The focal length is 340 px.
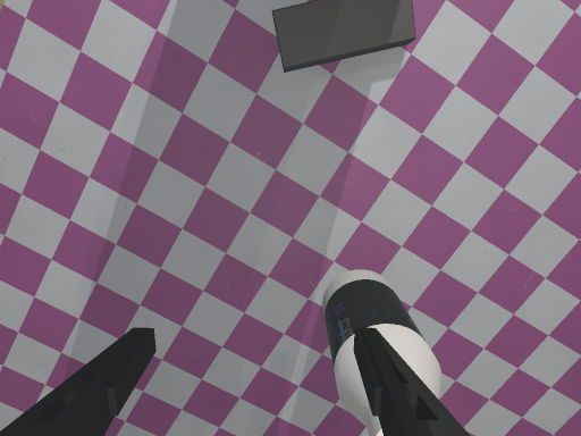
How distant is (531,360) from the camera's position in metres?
0.241

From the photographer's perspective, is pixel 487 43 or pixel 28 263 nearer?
pixel 487 43

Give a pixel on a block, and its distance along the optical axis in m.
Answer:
[340, 30], 0.172 m

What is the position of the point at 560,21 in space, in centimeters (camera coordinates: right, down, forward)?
(14.5, -10.6, 18.4)

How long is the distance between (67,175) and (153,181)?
0.169 feet

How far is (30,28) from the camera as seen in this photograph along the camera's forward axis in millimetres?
185

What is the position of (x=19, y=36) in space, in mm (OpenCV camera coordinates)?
(-147, -98, 186)

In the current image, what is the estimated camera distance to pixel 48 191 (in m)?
0.208

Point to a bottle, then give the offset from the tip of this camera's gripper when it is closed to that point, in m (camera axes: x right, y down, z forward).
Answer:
(384, 312), offset (0.058, 0.009, 0.063)

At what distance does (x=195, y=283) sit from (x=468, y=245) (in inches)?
6.96

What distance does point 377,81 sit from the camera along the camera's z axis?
0.192m

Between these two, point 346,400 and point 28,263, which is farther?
point 28,263

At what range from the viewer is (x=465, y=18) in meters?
0.184

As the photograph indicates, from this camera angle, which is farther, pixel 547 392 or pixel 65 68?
pixel 547 392

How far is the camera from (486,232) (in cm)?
21.6

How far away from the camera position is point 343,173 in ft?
0.675

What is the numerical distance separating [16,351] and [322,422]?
0.223 meters

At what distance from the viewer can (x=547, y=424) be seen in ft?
0.837

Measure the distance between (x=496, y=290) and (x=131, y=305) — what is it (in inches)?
9.55
